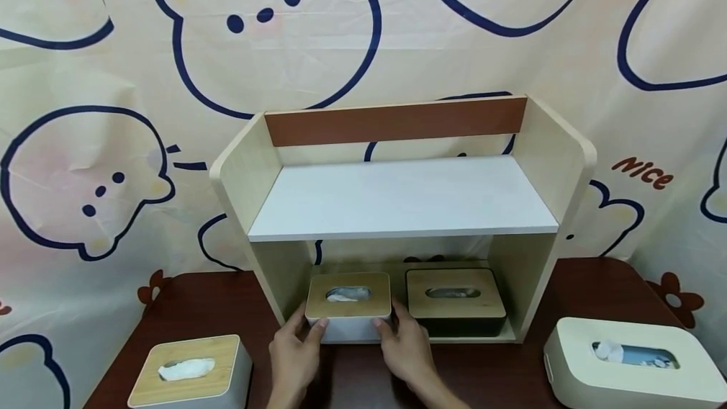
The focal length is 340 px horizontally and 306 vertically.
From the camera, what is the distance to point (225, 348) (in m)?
0.510

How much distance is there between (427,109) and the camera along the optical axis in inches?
20.08

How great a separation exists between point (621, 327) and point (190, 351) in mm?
630

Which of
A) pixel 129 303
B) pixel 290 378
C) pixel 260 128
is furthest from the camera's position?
pixel 129 303

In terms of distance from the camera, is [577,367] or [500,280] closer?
[577,367]

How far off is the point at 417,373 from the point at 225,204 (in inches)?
13.07

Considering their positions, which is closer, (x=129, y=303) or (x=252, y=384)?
(x=252, y=384)

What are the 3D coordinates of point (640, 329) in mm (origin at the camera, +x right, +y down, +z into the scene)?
(391, 196, 480)

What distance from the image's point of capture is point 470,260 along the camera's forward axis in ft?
2.391

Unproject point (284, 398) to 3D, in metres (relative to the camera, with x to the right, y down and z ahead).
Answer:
(-0.098, 0.268, 0.421)

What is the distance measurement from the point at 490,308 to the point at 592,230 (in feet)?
0.976

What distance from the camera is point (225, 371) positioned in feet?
1.585

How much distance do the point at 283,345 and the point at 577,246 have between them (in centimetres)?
60.6

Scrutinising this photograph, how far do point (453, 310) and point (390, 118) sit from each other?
0.359 m

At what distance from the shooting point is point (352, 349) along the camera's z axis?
0.585 meters

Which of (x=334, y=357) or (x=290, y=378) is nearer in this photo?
(x=290, y=378)

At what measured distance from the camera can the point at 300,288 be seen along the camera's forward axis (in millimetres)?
635

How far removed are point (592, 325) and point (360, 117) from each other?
1.564 ft

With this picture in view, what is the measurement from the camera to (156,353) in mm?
512

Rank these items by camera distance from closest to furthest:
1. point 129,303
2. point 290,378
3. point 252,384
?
point 290,378 → point 252,384 → point 129,303

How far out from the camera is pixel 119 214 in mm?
590

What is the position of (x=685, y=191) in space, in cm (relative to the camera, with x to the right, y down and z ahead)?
(56.0, -2.5, 59.7)

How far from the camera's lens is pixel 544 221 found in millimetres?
504
